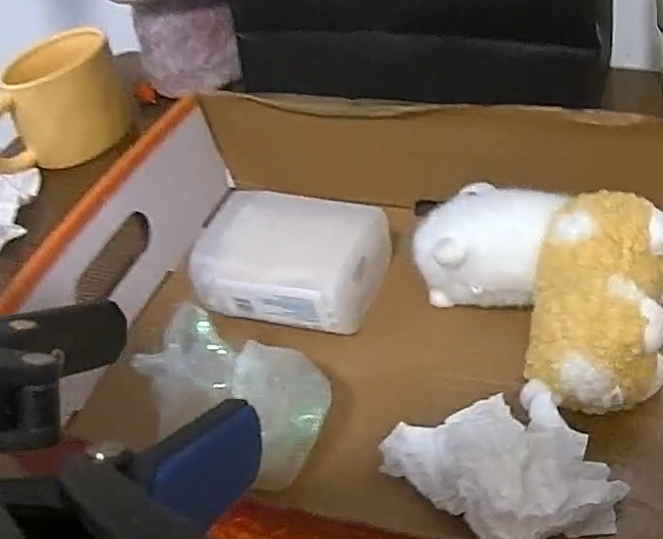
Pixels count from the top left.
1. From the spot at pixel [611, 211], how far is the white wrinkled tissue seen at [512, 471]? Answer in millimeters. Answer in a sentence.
The segment joining the spot at pixel [611, 211] and the white wrinkled tissue seen at [512, 471] has a length of 122mm.
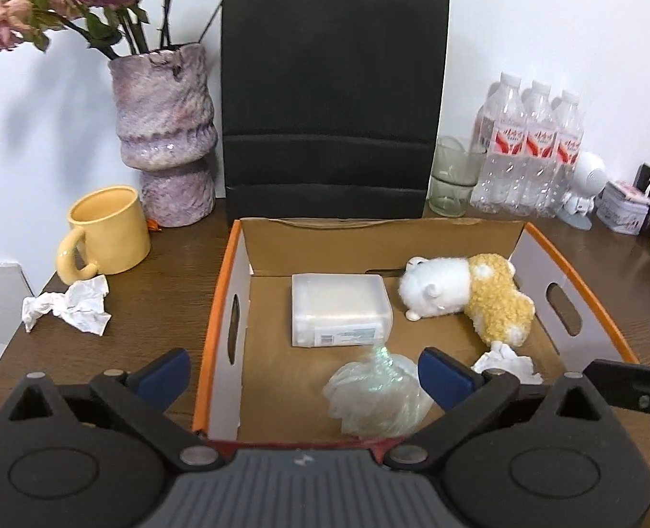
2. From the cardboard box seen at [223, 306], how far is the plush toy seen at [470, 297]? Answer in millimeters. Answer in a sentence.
The segment joining the cardboard box seen at [223, 306] and the plush toy seen at [470, 297] has a length of 224mm.
